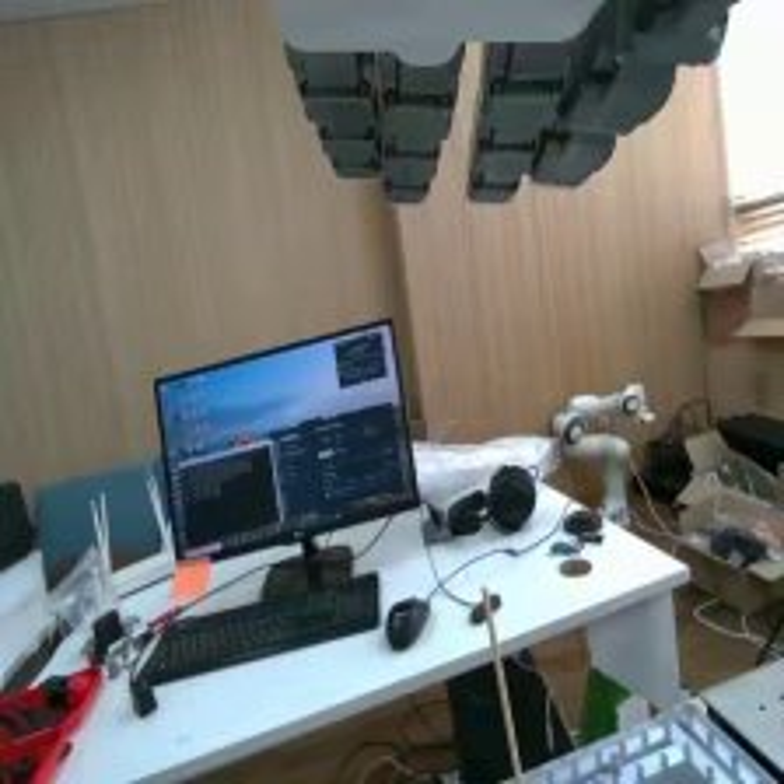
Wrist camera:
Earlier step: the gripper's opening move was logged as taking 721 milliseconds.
Prompt: In this image, which is closer: the white desk @ column 533, row 586 or the monitor @ column 292, row 439?
Response: the white desk

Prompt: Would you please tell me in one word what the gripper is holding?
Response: Nothing

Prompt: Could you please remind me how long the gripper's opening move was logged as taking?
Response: The gripper's opening move was logged as taking 721 milliseconds.

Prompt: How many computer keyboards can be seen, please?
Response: Just one

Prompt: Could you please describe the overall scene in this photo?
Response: A white desk stands in front of a wood-panelled wall, with a computer screen, keyboard, mouse and headphones on it. A small white robotic arm is near the far right end of the desk, and open cardboard boxes are piled on the right side of the room. Dark grey segmented gripper fingers hang into view at the top.

Prompt: I want to know how far the white desk @ column 533, row 586 is from the monitor @ column 292, row 439. Measure in cm.
Response: around 55.7 cm

